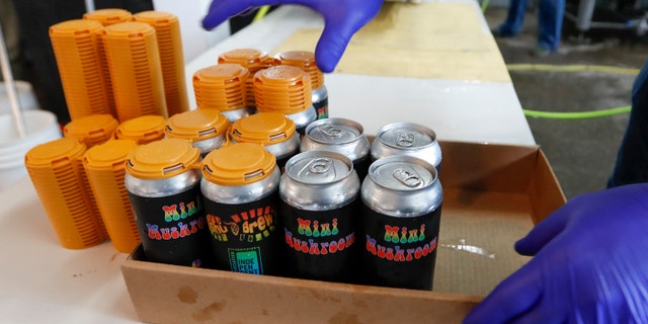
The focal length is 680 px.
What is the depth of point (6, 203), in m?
0.815
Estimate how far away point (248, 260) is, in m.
0.606
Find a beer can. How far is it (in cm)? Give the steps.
Location: (400, 223)
Opposite edges: (398, 287), (403, 156)
Apparent size = sqrt((403 - 398)^2 + (287 - 156)^2) = 131 px
Real size ≈ 11.0 cm
Depth = focal length * real size / apparent size = 680 * 11.0 / 131 = 57.1 cm
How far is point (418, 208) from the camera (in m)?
0.559
